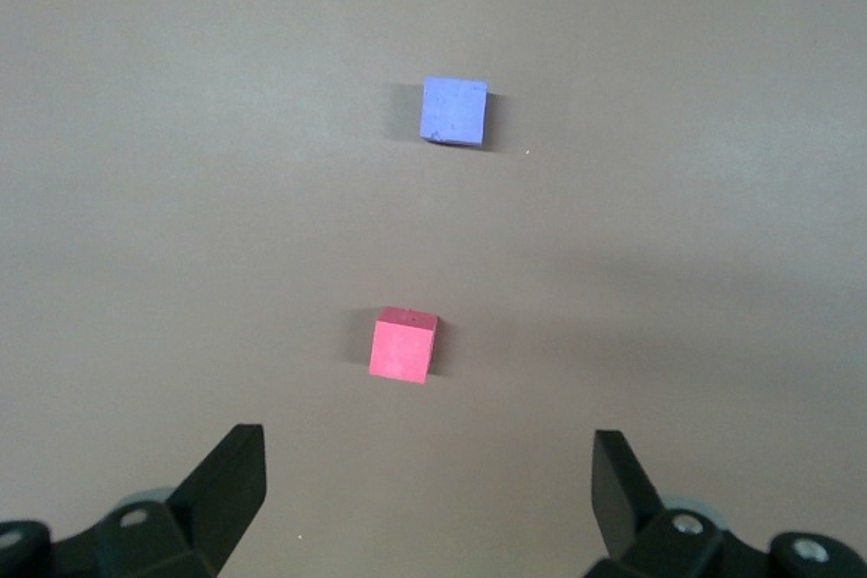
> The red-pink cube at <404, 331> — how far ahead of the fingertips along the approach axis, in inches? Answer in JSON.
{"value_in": 16.0}
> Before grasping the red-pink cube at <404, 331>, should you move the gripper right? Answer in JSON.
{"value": false}
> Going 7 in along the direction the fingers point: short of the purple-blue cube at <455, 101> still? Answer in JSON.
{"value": true}
